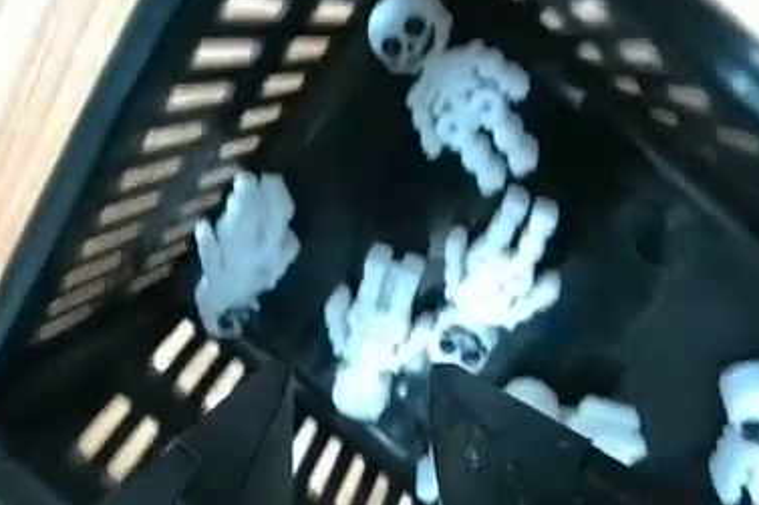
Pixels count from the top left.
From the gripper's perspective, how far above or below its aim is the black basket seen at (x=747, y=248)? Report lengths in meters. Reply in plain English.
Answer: The vertical component of the black basket's offset from the gripper axis, in the wrist image, is 0.023 metres up.
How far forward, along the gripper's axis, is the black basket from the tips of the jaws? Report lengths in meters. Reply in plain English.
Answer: The forward offset of the black basket from the gripper's fingertips along the approach axis is 0.006 metres.
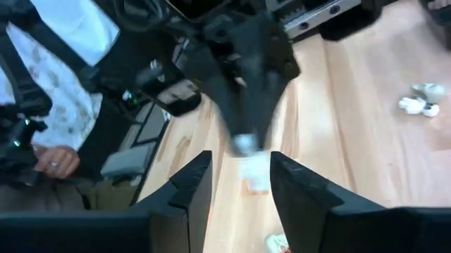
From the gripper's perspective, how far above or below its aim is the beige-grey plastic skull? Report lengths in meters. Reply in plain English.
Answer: The vertical component of the beige-grey plastic skull's offset from the gripper axis, in the wrist image, is 0.002 metres up.
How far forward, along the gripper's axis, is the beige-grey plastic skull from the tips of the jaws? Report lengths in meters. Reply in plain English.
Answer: The forward offset of the beige-grey plastic skull from the gripper's fingertips along the approach axis is 0.153 metres.
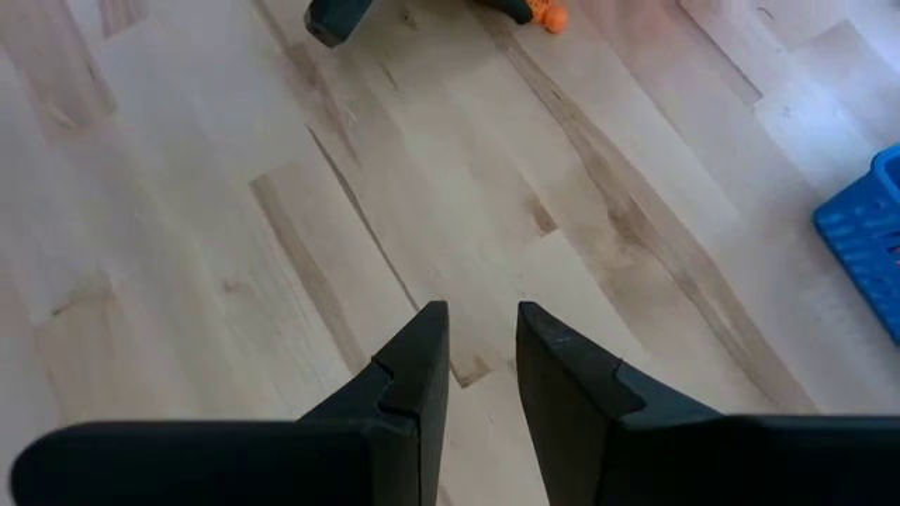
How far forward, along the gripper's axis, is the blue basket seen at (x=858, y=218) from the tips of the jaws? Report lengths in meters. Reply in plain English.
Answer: The forward offset of the blue basket from the gripper's fingertips along the approach axis is 0.110 metres.
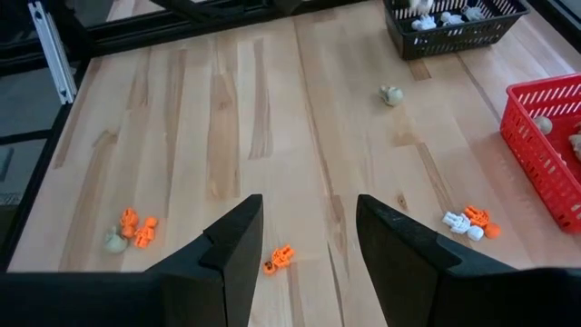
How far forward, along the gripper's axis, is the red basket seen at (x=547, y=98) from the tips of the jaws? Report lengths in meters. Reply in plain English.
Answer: The forward offset of the red basket from the gripper's fingertips along the approach axis is 0.212 metres.
